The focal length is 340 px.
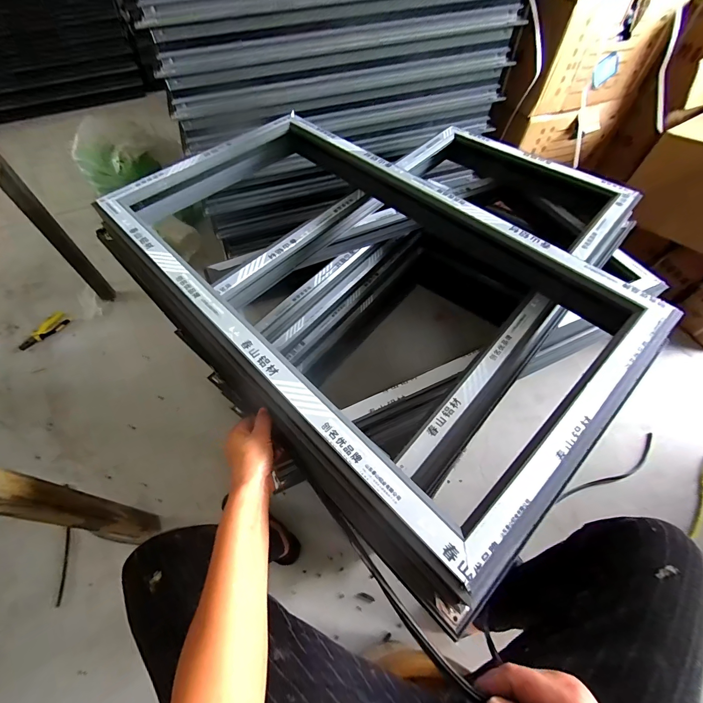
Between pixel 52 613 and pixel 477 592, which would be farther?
pixel 52 613

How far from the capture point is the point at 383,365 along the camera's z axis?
3.911 ft

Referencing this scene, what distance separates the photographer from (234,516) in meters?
0.361

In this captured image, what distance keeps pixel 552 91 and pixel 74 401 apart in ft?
5.686

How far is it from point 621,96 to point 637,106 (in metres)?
0.063

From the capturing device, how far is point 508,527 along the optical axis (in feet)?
1.100

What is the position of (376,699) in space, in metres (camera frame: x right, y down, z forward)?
(0.027, 0.399, 0.374)

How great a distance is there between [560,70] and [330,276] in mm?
863

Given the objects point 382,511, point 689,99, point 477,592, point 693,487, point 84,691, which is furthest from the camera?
point 689,99

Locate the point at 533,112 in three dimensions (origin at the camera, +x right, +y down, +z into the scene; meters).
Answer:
(0.530, -0.699, 1.064)

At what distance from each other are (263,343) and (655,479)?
1.156 metres

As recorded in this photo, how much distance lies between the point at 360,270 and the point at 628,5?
0.936 meters

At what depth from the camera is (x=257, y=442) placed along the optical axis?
41.9 centimetres

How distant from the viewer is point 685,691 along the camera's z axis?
1.191ft

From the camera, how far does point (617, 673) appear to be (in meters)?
0.376

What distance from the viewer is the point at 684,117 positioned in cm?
115.9

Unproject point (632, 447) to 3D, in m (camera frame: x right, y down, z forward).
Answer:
(0.817, 0.283, 1.015)

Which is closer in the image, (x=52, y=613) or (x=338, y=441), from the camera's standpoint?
(x=338, y=441)

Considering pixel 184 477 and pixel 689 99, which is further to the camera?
pixel 689 99

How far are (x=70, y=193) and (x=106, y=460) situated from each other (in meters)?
1.474

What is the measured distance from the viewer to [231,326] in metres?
0.476

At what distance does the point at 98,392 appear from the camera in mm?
1109

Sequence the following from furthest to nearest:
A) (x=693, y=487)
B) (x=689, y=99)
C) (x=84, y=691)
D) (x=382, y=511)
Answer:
(x=689, y=99) → (x=693, y=487) → (x=84, y=691) → (x=382, y=511)
